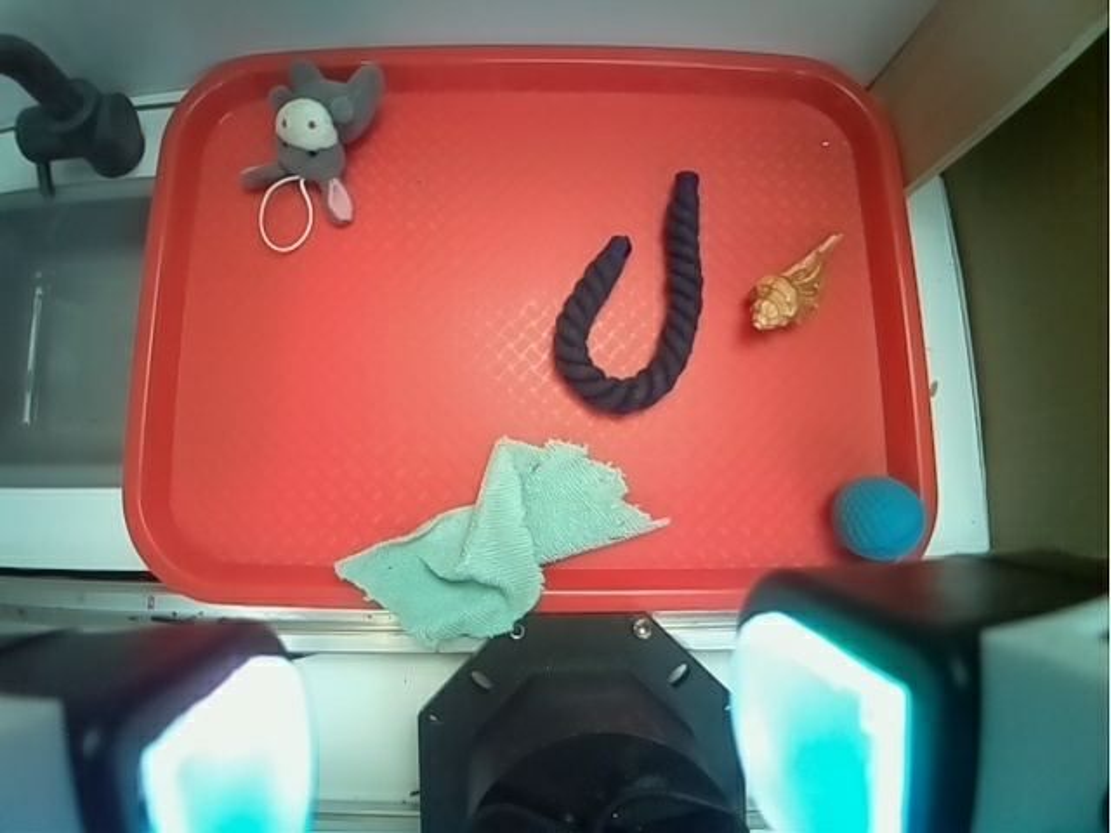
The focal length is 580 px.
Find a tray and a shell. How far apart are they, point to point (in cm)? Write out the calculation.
Tray: pixel (348, 432), depth ≈ 30.4 cm
Shell: pixel (788, 292), depth ≈ 28.6 cm
Difference in the image plane ≈ 23.9 cm
Depth difference = 30.4 - 28.6 = 1.8 cm
Total distance = √(difference in the image plane² + depth difference²) = √(23.9² + 1.8²) = 24.0 cm
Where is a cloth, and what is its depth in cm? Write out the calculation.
Position in the image: (495, 540)
Edges: (391, 611), (608, 465)
Apparent size = √((608 - 391)² + (611 - 465)²) = 262 px
True size ≈ 13.1 cm
Depth = focal length · true size / apparent size = 580 · 13.1 / 262 = 29.0 cm
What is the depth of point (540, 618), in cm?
28.1
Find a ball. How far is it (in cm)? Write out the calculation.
Position in the image: (879, 514)
Edges: (834, 518), (926, 518)
Apparent size = 926 - 834 = 92 px
True size ≈ 4.3 cm
Depth = focal length · true size / apparent size = 580 · 4.3 / 92 = 27.1 cm
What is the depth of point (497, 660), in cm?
27.6
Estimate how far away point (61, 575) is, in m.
0.296
